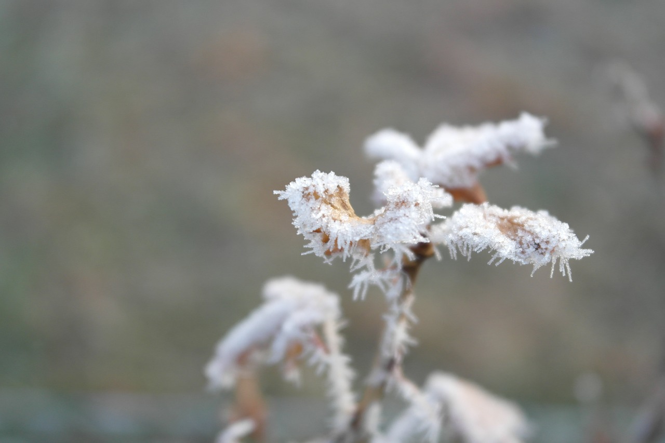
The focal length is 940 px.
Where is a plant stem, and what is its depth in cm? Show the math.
Pixel: (396, 354)
Edge pixels: (354, 440), (426, 243)
Size in pixels = sqrt((426 - 354)^2 + (440 - 243)^2) = 210 px
Actual size ≈ 3.8 cm
Distance from the camera = focal length * actual size / size in pixels = 940 * 3.8 / 210 = 17.0 cm
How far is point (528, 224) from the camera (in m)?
0.14
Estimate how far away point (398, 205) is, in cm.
14.1
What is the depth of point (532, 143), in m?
0.17
